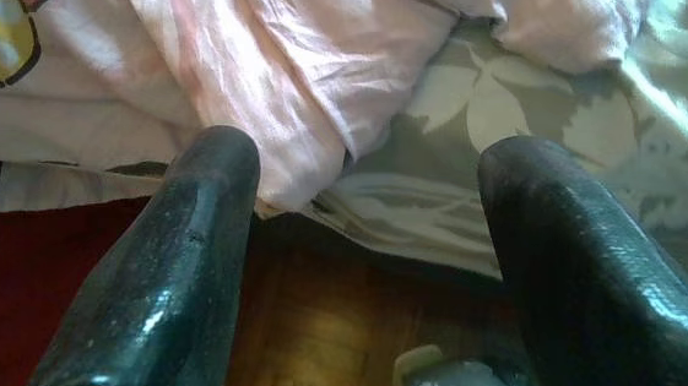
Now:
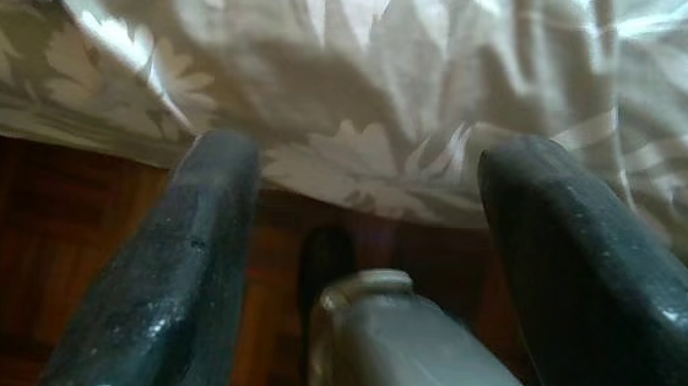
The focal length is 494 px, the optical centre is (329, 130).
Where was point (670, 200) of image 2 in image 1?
out of view
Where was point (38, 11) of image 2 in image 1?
[570, 85]
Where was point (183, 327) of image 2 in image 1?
on the gripper
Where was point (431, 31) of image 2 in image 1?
out of view
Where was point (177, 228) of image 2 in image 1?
on the gripper
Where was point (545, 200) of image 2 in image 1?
on the gripper
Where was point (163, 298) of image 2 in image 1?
on the gripper
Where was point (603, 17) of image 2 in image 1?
out of view
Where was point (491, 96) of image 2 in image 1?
out of view
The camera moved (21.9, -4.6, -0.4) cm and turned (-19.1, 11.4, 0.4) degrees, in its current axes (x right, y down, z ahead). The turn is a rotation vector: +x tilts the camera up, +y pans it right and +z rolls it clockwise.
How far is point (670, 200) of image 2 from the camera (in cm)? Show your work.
Same point in image 1: out of view, so can't triangulate
Depth by eye ~ 27.0 cm
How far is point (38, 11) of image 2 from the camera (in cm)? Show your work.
Same point in image 1: (570, 85)
Lens distortion: small
With the camera's turn undone = (570, 85) rotated by (19.1, -11.4, -0.4) degrees = (471, -84)
Shift in x = 471 - 38 = 433 px
Pixels from centre = 471 - 329 = 142 px
Depth = (focal length * move right - pixels from centre * move ahead) / shift = (494 * 21.9 - 142 * (-0.4)) / 433 = (10818.6 - (-56.8)) / 433 = 10875.4 / 433 = 25.1 cm
